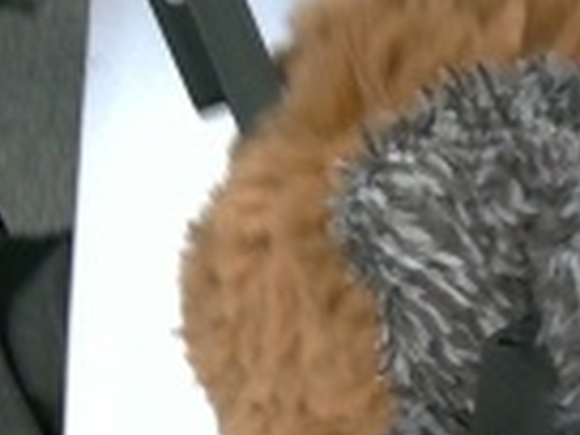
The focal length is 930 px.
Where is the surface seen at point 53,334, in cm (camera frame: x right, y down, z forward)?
(-9.1, 4.8, 40.4)

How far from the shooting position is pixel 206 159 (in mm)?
284

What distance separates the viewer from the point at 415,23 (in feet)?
0.482

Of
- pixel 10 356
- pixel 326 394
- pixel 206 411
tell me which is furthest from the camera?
pixel 10 356

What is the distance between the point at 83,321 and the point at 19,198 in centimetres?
97.9

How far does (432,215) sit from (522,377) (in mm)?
22

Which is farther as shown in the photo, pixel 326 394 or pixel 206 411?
pixel 206 411

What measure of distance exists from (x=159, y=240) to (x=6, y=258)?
190mm

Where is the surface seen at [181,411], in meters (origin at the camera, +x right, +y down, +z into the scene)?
(-0.026, 0.049, 0.242)

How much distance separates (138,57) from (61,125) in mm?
970

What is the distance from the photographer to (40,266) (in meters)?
0.448

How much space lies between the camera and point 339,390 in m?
0.126

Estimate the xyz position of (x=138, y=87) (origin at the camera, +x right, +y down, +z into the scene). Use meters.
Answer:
(-0.043, -0.038, 0.305)

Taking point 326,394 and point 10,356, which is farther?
point 10,356

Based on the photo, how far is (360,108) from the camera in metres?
0.143

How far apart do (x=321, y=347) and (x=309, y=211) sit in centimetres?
2.0

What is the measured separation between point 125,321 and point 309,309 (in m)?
0.137

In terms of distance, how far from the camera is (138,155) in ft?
0.953

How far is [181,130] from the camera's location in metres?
0.292

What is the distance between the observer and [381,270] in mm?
101

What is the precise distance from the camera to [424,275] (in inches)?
3.80

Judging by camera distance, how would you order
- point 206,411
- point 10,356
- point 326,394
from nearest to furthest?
point 326,394 < point 206,411 < point 10,356
